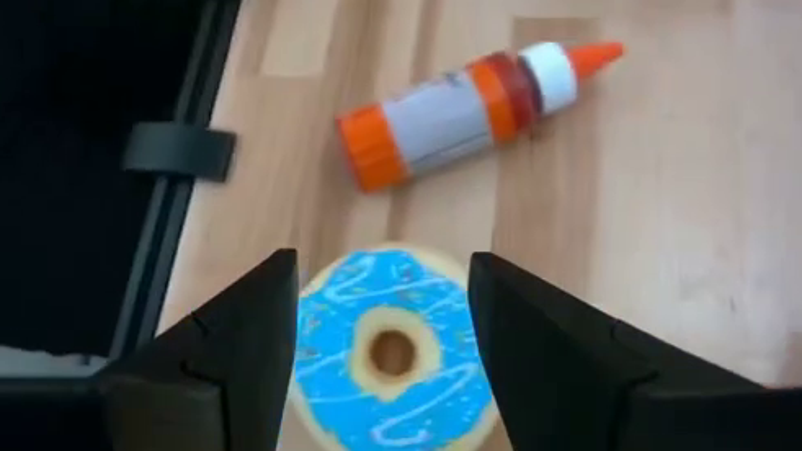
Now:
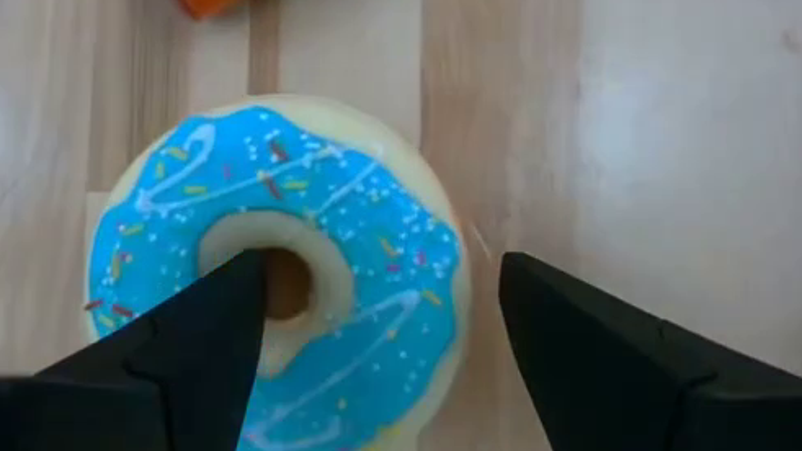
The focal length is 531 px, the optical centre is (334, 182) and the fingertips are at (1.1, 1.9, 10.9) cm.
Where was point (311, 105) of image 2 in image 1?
[427, 251]
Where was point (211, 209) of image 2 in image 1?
[367, 303]
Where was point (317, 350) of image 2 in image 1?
[416, 389]
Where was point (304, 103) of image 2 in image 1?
[423, 250]
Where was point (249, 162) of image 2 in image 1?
[391, 279]
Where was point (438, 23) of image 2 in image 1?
[504, 215]
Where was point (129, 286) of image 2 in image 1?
[317, 338]
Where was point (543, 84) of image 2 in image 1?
[566, 256]
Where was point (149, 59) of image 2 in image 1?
[327, 212]
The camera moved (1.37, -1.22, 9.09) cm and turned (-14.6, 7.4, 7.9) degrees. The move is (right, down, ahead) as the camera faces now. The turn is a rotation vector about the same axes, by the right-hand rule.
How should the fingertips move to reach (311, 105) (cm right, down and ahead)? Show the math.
Same point in image 1: (427, 251)
Lens distortion: small
Corrected for the turn = (427, 251) rotated by (14.6, -7.4, -7.9) degrees = (357, 107)
Disparity in x = 357 - 311 = 46 px
Pixels from centre = 357 - 334 = 23 px
Depth = (focal length * move right - pixels from centre * move ahead) / disparity = (531 * 1.37 - 23 * 9.09) / 46 = (727.47 - 209.07) / 46 = 518.4 / 46 = 11.3 cm
Right of the camera = (x - centre x) * depth / focal length = (311 - 334) * 11.3 / 531 = -0.5 cm
Down from the camera = (y - centre y) * depth / focal length = (105 - 182) * 11.3 / 531 = -1.6 cm
From the fingertips = (right, down, depth) - fingertips = (-0.5, -1.6, 11.3) - (1.1, 1.9, 10.9) = (-1.6, -3.5, 0.4) cm
Would closing now pinch that exact spot? no
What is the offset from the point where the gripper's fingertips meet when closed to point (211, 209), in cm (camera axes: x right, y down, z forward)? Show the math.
Same point in image 1: (367, 303)
Lens distortion: small
Corrected for the turn = (367, 303) rotated by (14.6, -7.4, -7.9) degrees = (305, 165)
Disparity in x = 305 - 211 = 94 px
Pixels from centre = 305 - 334 = -29 px
Depth = (focal length * move right - pixels from centre * move ahead) / disparity = (531 * 1.37 - (-29) * 9.09) / 94 = (727.47 - (-263.61)) / 94 = 991.08 / 94 = 10.5 cm
Right of the camera = (x - centre x) * depth / focal length = (211 - 334) * 10.5 / 531 = -2.4 cm
Down from the camera = (y - centre y) * depth / focal length = (209 - 182) * 10.5 / 531 = 0.5 cm
From the fingertips = (right, down, depth) - fingertips = (-2.4, 0.5, 10.5) - (1.1, 1.9, 10.9) = (-3.5, -1.4, -0.4) cm
Would closing now pinch that exact spot? maybe
